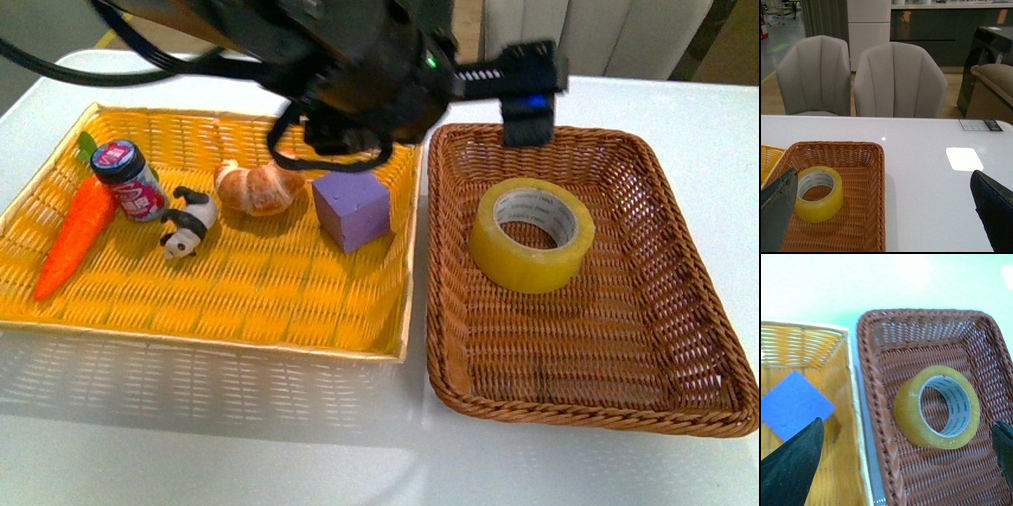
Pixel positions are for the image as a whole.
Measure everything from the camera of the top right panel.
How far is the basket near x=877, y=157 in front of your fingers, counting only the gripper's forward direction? approx. 33.4 cm
